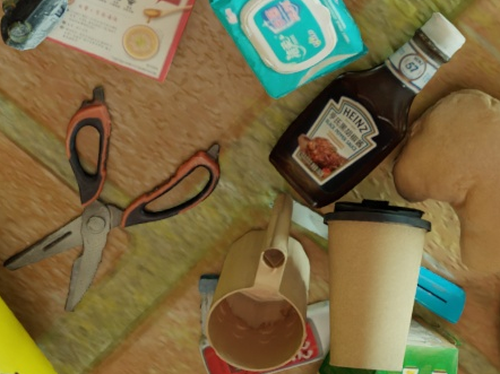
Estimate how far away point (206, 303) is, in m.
0.95
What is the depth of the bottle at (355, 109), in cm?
89.4
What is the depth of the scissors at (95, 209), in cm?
92.4
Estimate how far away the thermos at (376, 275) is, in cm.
87.4
